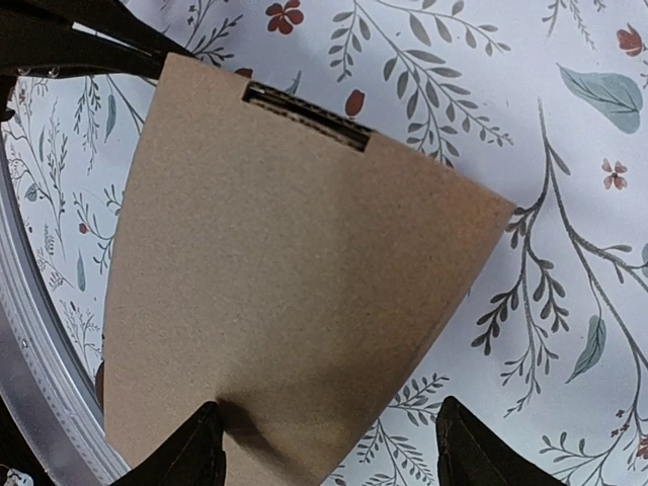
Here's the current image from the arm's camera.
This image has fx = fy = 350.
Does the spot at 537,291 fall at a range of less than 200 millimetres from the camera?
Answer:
Yes.
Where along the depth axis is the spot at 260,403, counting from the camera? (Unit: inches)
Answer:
3.4
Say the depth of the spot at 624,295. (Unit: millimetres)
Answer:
89
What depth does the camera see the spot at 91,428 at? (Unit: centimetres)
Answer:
24.9
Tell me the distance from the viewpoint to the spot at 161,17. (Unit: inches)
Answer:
5.3
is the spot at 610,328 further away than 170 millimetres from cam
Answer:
No.
